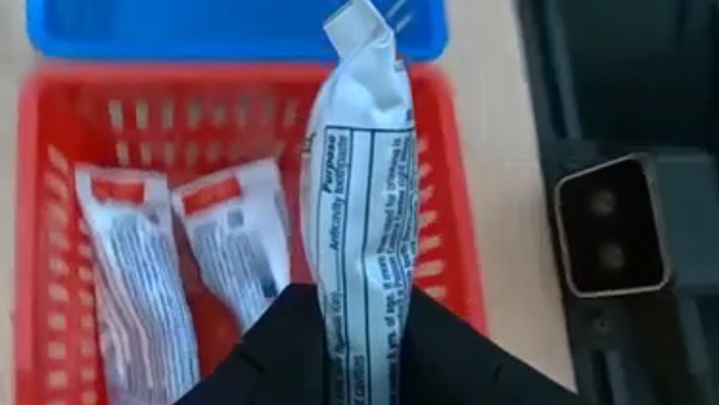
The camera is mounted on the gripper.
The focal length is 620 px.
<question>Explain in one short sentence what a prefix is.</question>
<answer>A prefix is a group of letters added to the start of a word to change its meaning.</answer>
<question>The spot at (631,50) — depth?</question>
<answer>About 543 mm.</answer>
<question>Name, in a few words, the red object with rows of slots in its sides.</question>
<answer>a plastic basket</answer>
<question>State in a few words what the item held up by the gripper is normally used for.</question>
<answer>cleaning teeth</answer>
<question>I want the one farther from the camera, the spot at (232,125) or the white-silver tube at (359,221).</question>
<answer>The spot at (232,125).</answer>
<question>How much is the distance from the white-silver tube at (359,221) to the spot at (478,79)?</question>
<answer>About 167 mm.</answer>
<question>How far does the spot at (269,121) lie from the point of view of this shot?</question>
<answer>About 177 mm.</answer>
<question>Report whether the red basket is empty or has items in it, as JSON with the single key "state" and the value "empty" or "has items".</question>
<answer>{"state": "has items"}</answer>
